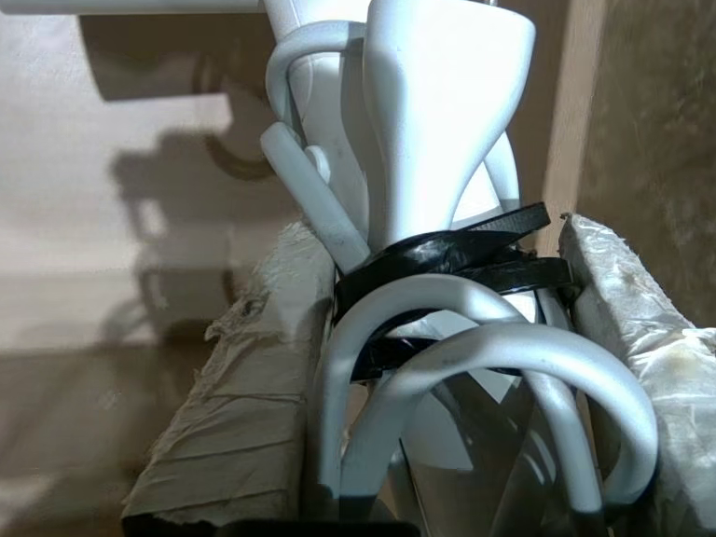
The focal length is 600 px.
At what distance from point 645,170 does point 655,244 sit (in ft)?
0.139

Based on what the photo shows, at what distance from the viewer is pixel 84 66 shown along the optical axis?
0.277m

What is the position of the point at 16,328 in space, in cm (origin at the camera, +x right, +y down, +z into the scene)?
(-16.2, 2.9, 29.7)

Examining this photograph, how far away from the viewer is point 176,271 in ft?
1.028

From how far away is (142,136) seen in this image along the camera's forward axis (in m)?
0.292

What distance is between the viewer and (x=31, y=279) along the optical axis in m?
0.293

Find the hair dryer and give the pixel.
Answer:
[445, 108]

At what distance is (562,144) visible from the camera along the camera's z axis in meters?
0.385

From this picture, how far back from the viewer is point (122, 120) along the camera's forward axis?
288 millimetres

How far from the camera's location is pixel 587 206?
1.227 feet

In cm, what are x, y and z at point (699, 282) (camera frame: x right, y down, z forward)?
(17.5, 0.7, 29.6)

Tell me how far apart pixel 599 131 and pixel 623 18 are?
0.213ft

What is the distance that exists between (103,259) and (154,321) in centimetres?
4.0

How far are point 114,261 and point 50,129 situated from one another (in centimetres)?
6.6

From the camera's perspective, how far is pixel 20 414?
307 millimetres
